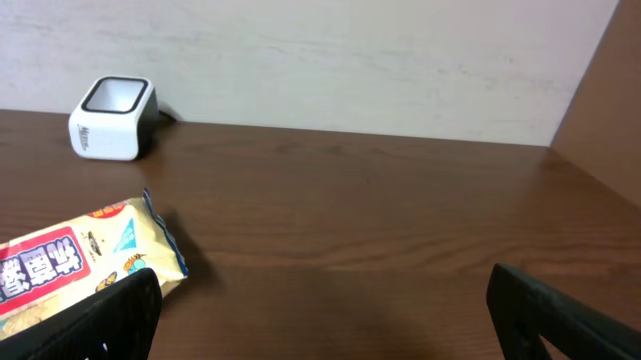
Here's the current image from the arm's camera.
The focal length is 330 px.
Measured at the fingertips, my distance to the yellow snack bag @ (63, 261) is 23 cm.
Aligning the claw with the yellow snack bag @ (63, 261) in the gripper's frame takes 18 cm to the left and 8 cm down.
